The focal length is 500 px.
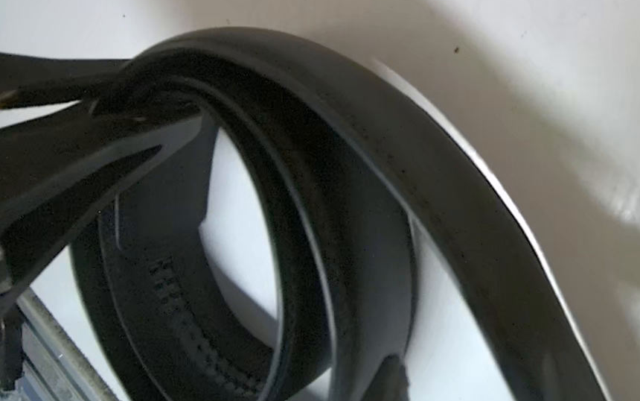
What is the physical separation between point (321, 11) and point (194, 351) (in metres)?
0.136

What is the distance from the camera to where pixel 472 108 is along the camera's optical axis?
12.5cm

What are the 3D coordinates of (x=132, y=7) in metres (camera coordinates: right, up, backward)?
(-0.076, 0.077, -0.231)

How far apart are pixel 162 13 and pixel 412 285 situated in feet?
0.469

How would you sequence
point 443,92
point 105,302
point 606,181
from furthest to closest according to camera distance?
point 105,302 → point 443,92 → point 606,181

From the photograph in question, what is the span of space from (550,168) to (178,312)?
165 mm

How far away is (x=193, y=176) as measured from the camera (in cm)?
21.8

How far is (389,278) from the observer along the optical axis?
14.8cm

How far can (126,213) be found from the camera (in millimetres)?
221

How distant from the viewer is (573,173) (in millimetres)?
111

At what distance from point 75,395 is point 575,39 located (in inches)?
14.53

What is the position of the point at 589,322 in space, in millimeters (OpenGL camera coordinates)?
(68, -29, -120)

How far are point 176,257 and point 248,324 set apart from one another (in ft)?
0.128

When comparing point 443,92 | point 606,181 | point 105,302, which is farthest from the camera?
point 105,302

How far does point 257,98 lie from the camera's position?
14.6 centimetres

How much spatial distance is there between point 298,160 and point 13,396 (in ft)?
1.340

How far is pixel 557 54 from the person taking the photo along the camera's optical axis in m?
0.105

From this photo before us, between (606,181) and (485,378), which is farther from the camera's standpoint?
(485,378)

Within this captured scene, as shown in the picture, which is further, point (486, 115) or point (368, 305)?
point (368, 305)

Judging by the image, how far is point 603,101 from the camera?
0.331 feet

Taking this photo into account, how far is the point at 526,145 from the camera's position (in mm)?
118

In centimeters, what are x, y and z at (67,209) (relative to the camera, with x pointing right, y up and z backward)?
(-7.7, 0.0, -19.3)

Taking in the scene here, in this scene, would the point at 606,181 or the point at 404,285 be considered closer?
the point at 606,181
